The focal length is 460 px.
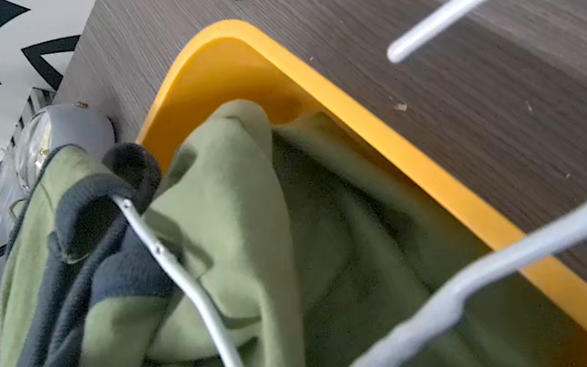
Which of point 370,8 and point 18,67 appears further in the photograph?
point 18,67

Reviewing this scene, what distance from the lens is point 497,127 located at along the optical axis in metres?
0.184

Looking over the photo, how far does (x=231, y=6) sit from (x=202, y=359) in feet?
0.851

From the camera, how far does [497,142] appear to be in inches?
7.24

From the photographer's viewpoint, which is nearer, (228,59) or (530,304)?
(530,304)

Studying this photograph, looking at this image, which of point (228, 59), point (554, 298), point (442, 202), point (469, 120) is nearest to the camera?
point (554, 298)

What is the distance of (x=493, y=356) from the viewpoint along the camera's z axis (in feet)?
0.430

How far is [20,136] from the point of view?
0.614m

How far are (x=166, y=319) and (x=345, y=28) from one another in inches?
6.87

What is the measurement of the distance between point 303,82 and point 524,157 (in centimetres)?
9.3

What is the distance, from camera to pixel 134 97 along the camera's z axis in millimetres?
423

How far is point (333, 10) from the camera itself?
26.0 cm

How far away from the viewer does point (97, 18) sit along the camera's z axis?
50.5 cm

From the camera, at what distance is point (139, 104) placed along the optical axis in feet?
1.358

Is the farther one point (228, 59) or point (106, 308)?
point (228, 59)

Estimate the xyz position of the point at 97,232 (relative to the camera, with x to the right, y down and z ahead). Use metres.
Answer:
(-0.069, 0.016, 0.178)

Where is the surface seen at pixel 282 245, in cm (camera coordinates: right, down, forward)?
(-0.2, 1.6, 13.3)

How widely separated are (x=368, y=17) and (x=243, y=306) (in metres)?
0.170

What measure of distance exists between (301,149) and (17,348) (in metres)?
0.130

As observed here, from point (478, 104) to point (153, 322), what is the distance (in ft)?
0.484

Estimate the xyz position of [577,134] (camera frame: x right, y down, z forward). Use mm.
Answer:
(108, -17, 162)

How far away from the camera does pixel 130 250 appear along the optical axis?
155 mm

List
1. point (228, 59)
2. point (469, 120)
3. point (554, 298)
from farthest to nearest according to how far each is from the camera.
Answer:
1. point (228, 59)
2. point (469, 120)
3. point (554, 298)
